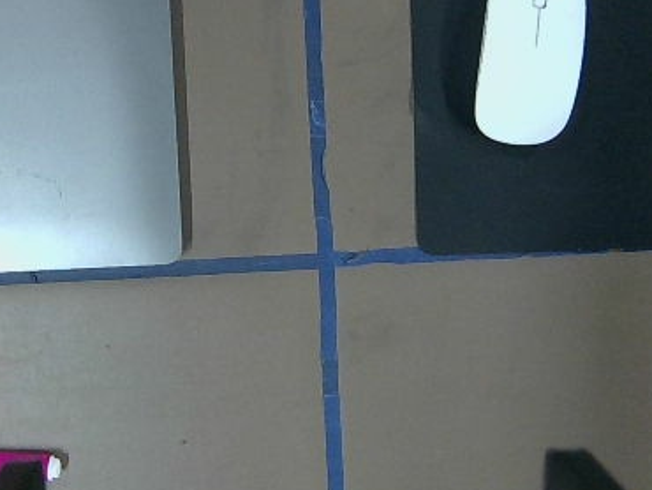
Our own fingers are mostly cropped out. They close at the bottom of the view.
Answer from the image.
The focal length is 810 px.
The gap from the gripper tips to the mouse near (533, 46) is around 37.3 centimetres.
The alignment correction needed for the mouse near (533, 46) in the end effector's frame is 16.2 centimetres to the right and 10.5 centimetres up.
